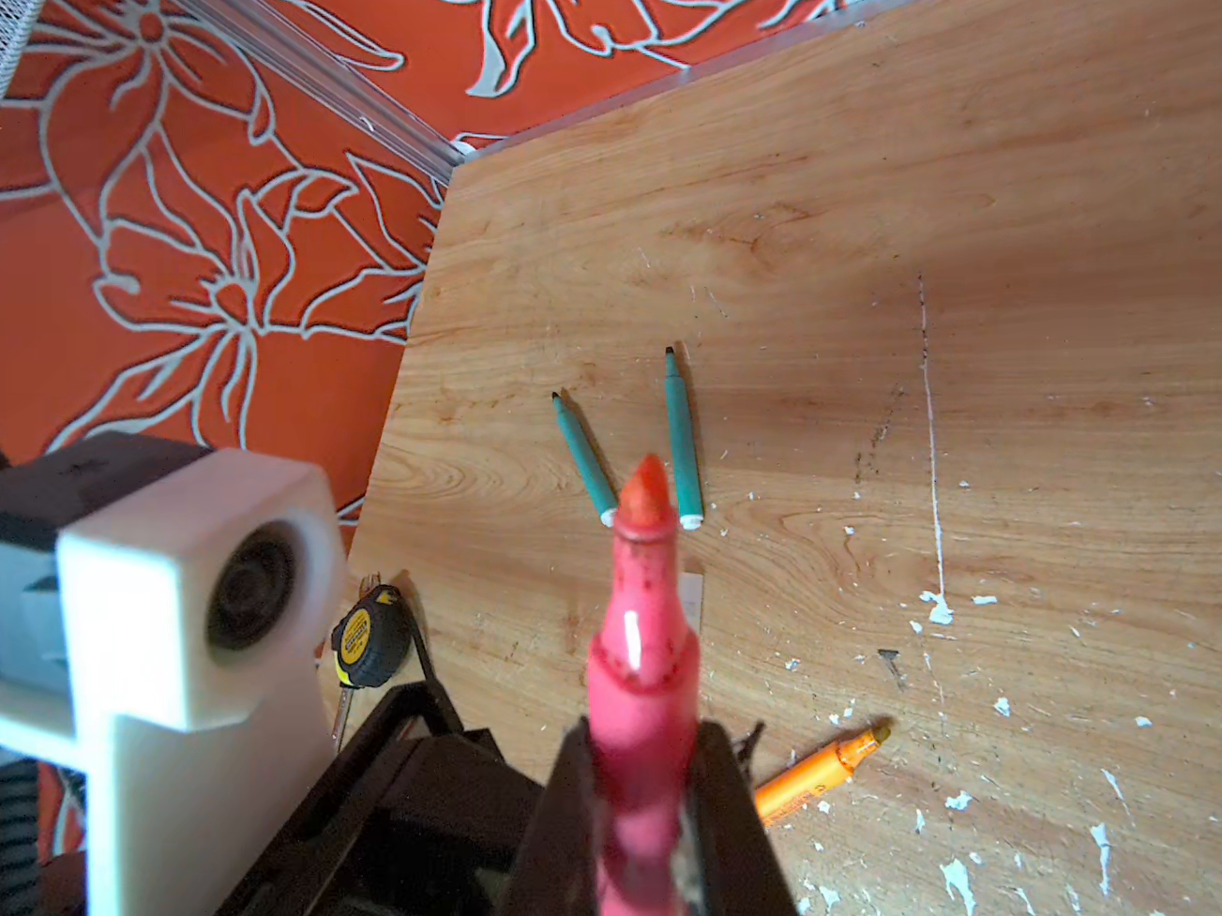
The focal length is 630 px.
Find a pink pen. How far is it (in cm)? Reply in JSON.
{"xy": [644, 652], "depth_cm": 7.8}
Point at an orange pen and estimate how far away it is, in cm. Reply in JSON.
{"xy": [832, 764], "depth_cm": 30.8}
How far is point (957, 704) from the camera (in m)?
0.295
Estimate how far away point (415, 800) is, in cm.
12.9
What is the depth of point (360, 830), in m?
0.123
